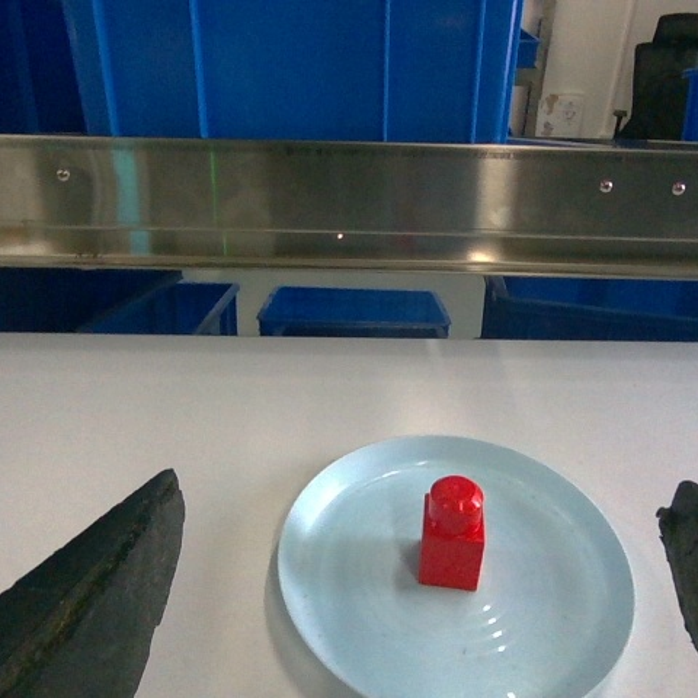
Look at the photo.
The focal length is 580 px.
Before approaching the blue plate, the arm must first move 8.5 centimeters to the right and 18.6 centimeters down.
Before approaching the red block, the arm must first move 3.1 centimeters to the right and 14.9 centimeters down.
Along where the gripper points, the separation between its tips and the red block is 13.2 centimeters.
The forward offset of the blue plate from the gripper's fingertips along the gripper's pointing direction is 13.1 centimeters.
